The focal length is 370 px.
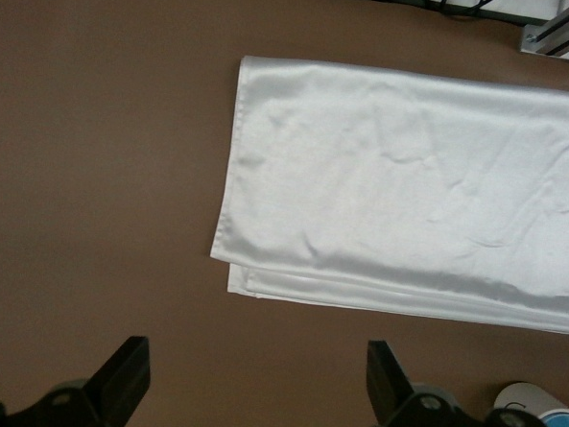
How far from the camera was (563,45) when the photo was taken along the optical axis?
0.52 metres

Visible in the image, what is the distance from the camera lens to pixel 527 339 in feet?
1.84

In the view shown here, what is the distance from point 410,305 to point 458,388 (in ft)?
0.49

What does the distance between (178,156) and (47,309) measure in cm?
31.7

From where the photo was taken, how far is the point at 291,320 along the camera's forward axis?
568 millimetres

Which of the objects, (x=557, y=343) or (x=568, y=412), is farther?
(x=557, y=343)

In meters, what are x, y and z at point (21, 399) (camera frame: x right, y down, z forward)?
(-0.414, 0.293, 0.576)

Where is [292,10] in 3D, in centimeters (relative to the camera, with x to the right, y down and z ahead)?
(1.1, -30.9, 56.3)

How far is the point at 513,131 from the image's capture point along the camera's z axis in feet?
1.81

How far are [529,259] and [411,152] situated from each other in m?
0.24

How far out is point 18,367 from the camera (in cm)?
57.6

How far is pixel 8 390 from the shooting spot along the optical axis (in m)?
0.58

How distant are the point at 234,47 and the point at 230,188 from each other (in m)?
0.21

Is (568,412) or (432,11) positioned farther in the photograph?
(432,11)

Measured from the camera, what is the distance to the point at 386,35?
0.56 metres

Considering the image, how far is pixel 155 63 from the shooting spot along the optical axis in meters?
0.57

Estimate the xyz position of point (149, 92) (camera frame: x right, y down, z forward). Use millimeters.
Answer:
(-208, -186, 569)

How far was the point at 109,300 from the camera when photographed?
57.3 centimetres

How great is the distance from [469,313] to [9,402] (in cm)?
72.7

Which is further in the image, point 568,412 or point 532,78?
point 532,78

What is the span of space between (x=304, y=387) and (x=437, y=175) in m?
0.38
